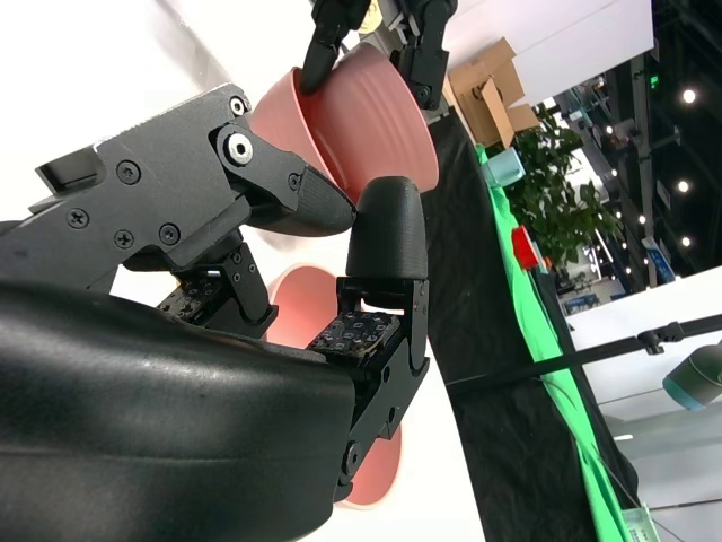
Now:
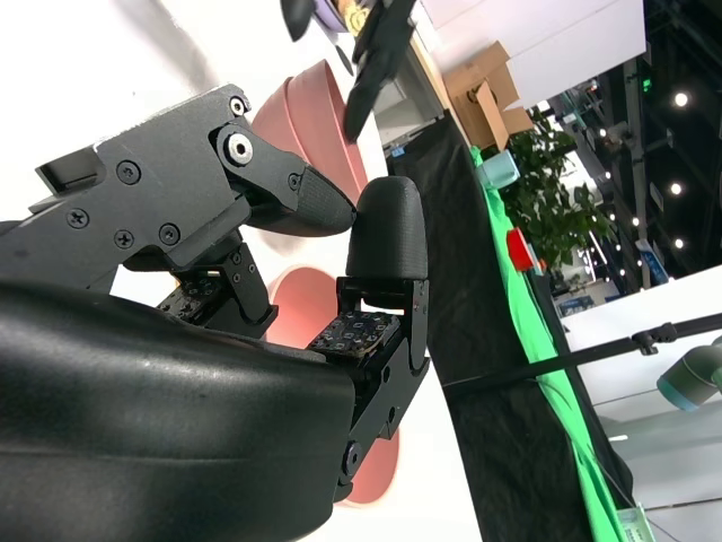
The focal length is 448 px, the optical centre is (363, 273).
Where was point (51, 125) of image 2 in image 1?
[53, 125]
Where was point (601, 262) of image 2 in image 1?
[607, 260]
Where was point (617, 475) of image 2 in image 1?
[622, 475]
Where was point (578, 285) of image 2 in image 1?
[583, 283]
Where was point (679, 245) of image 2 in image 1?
[686, 243]
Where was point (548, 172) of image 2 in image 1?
[554, 169]
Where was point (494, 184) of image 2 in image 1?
[499, 182]
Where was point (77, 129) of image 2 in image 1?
[79, 128]
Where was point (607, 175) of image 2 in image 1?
[613, 173]
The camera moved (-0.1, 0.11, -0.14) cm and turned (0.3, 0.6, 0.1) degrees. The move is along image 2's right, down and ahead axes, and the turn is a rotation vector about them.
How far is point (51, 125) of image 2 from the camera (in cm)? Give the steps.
Match in image 1: (53, 125)
Lens distortion: small
Corrected for the turn = (53, 125) rotated by (-0.3, -0.6, -0.1) degrees = (46, 127)
Disparity in x = 46 − 51 = -5 px, too small to triangulate
Depth by eye ≈ 20.0 cm
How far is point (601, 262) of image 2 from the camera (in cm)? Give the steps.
Match in image 1: (607, 260)
Lens distortion: small
Corrected for the turn = (607, 260) rotated by (-0.3, -0.6, -0.1) degrees = (601, 262)
Disparity in x = 601 − 601 = 0 px, too small to triangulate
Depth by eye ≈ 470.0 cm
